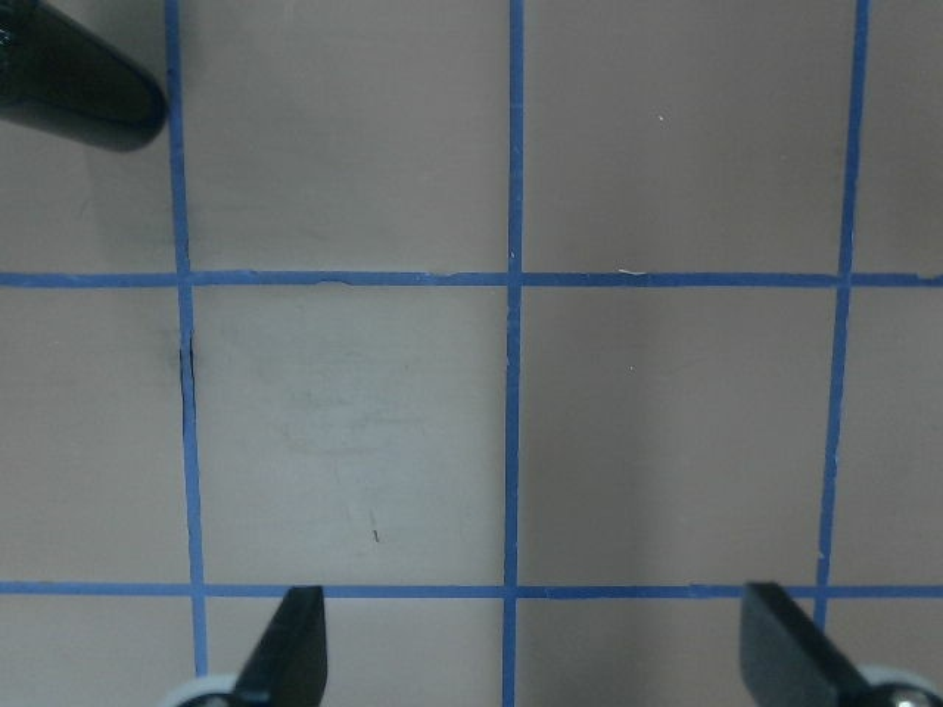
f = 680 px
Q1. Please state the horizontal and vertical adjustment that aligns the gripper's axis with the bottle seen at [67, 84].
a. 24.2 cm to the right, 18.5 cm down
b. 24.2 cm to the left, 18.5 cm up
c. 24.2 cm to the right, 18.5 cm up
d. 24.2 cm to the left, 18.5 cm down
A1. b

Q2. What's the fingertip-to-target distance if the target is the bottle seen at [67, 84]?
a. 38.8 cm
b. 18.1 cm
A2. a

